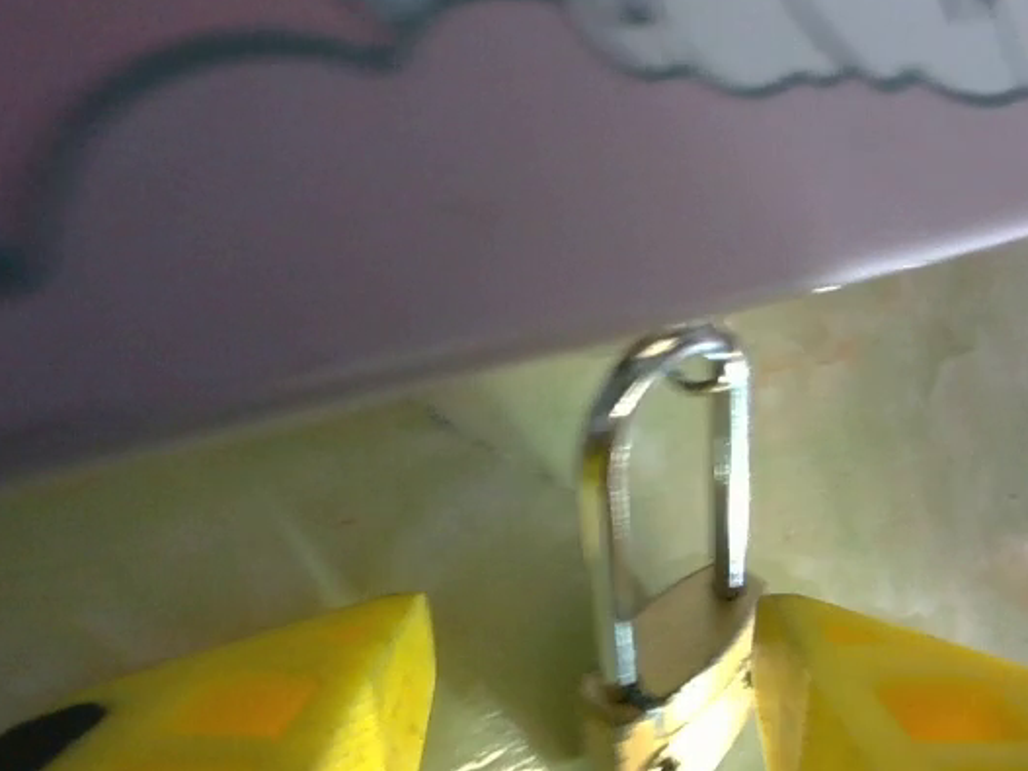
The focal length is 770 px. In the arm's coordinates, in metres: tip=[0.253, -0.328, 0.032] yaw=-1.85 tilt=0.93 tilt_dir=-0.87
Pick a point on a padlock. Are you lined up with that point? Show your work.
Padlock: pixel (672, 707)
Spot straight below the gripper: (520, 575)
Gap right in the image ≈ 0.008 m
Gap up in the image ≈ -0.014 m
Image right, in the arm's axes = (cos(yaw), sin(yaw)) = (cos(-1.85), sin(-1.85)) = (-0.276, -0.961)
Image up, in the arm's axes = (-sin(yaw), cos(yaw)) = (0.961, -0.276)
Move = gap right × image right + gap up × image up = 0.008 × (-0.276, -0.961) + (-0.014) × (0.961, -0.276) = (-0.016, -0.004) m
Goal = tip + move = (0.253, -0.328) + (-0.016, -0.004) = (0.237, -0.332) m
Length of the move = √((-0.016)² + (-0.004)²) = 0.016 m
Lined up (within 0.02 m)? 0.016 < 0.02, so yes
